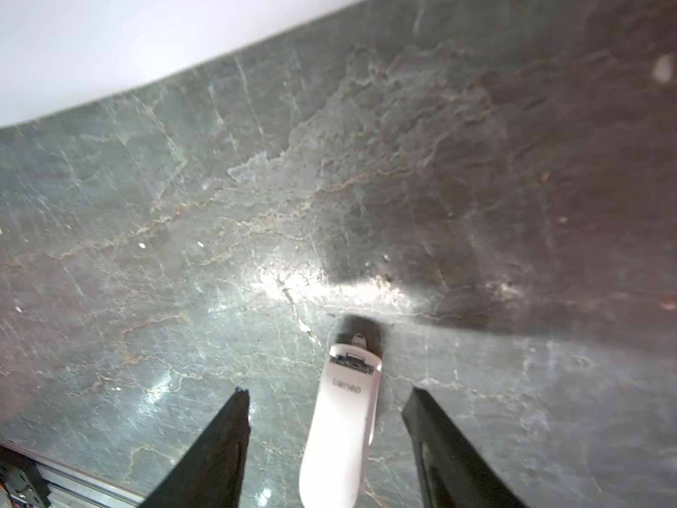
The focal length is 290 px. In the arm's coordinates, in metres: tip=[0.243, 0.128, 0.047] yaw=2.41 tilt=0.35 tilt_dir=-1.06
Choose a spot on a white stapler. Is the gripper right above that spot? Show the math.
White stapler: pixel (342, 434)
Going straight down, the gripper lands at: (350, 350)
Gap right in the image ≈ 0.002 m
Gap up in the image ≈ -0.023 m
Image right, in the arm's axes = (cos(yaw), sin(yaw)) = (cos(2.41), sin(2.41)) = (-0.744, 0.668)
Image up, in the arm's axes = (-sin(yaw), cos(yaw)) = (-0.668, -0.744)
Move = gap right · image right + gap up · image up = 0.002 · (-0.744, 0.668) + (-0.023) · (-0.668, -0.744) = (0.014, 0.018) m
Target = tip + move = (0.243, 0.128) + (0.014, 0.018) = (0.257, 0.146) m
Distance to move = √(0.014² + 0.018²) = 0.023 m
Lined up (within 0.02 m)? 0.023 ≥ 0.02, so no
